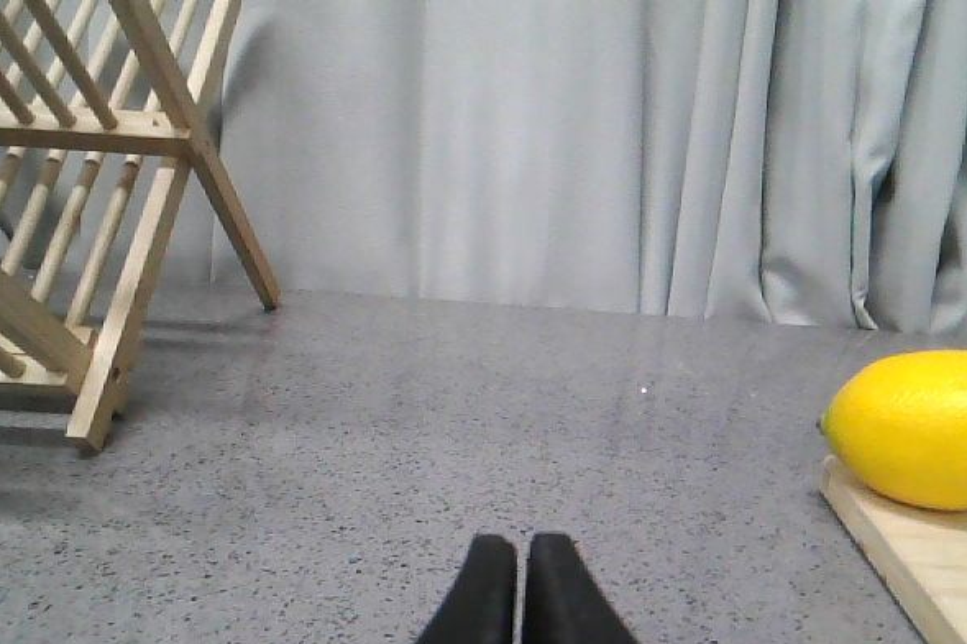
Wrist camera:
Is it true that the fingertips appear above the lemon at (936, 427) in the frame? No.
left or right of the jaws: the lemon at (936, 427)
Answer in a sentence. The lemon at (936, 427) is positioned to the gripper's right.
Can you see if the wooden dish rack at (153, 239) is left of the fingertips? yes
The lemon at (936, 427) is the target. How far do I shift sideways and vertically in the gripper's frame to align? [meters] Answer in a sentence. The in-plane displacement from the gripper axis to the lemon at (936, 427) amounts to 0.166 meters to the right and 0.065 meters down.
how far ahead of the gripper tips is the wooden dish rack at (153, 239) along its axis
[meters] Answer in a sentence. Ignoring sideways offset, the wooden dish rack at (153, 239) is ahead of the fingertips along the tool axis by 0.330 meters.
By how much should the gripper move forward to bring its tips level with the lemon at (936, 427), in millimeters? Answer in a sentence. Projected onto the approach axis, the distance from the fingertips to the lemon at (936, 427) comes to 192 millimeters.
